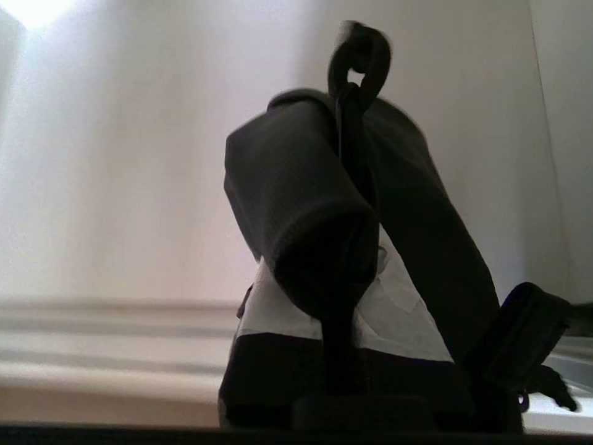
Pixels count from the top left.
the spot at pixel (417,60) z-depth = 43.2 cm.
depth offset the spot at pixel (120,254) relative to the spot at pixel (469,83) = 11.8 cm.
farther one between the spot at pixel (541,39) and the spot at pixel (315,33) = The spot at pixel (315,33).
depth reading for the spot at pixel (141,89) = 58.6 cm.
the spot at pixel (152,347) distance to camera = 48.0 cm.
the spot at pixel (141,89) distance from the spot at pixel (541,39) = 50.6 cm.
